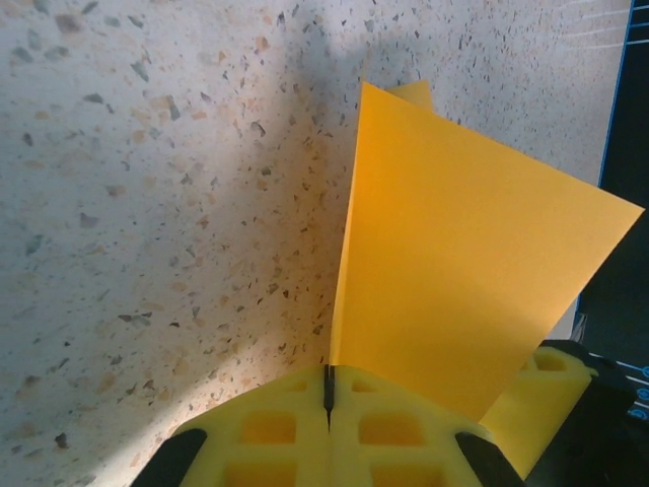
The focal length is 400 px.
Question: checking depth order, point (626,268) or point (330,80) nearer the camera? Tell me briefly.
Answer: Point (330,80), I think.

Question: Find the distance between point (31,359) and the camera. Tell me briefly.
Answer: Its depth is about 69mm.

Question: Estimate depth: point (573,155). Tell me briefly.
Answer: Roughly 348mm.

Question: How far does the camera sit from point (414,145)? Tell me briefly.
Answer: I'd estimate 98mm.

